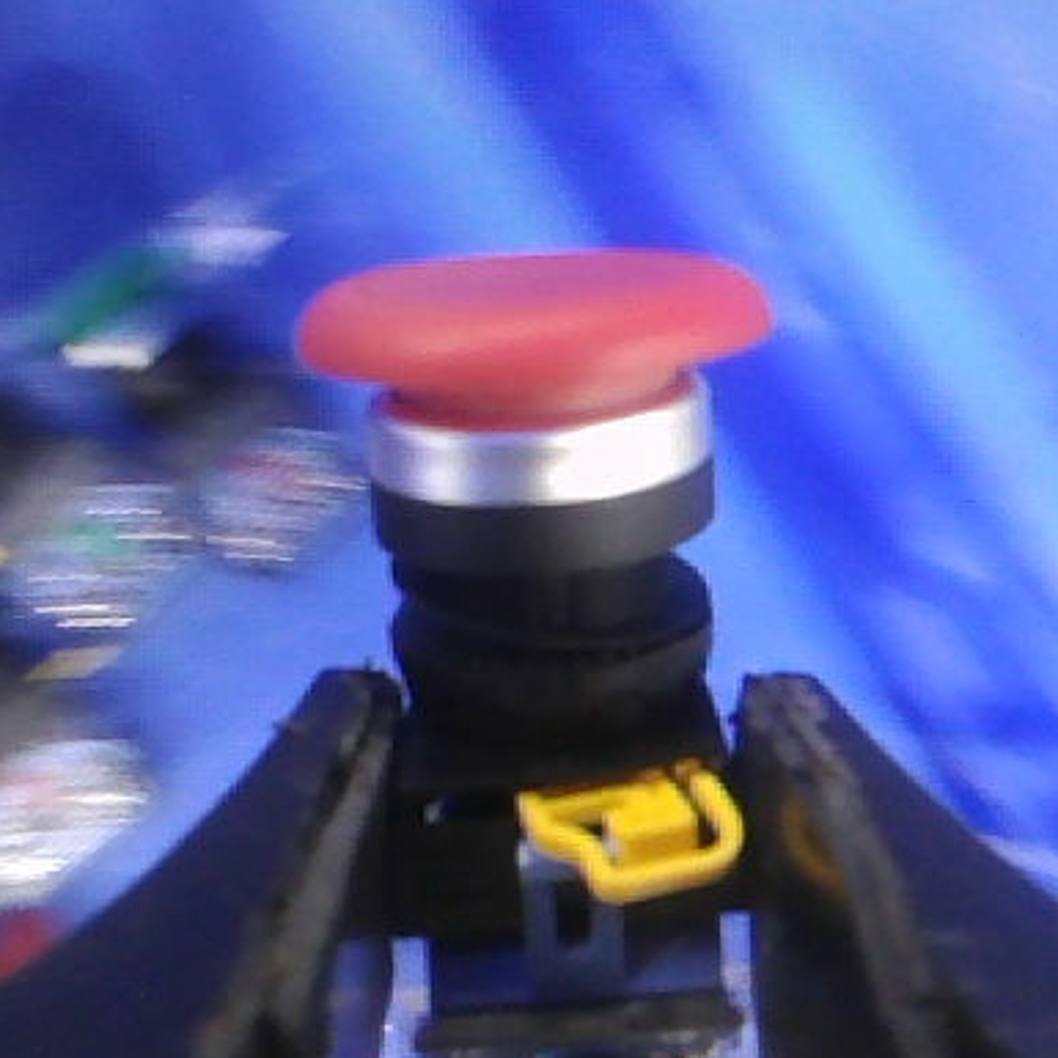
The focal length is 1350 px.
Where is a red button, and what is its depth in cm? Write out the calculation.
Location: (512, 339)
Edges: (301, 351), (767, 328)
Size in pixels = sqrt((767 - 301)^2 + (351 - 328)^2) = 467 px
Physical size ≈ 4.0 cm
Distance = focal length * physical size / size in pixels = 1350 * 4.0 / 467 = 11.6 cm
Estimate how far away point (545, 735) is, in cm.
11.9
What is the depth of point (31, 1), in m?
0.266
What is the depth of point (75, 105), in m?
0.296
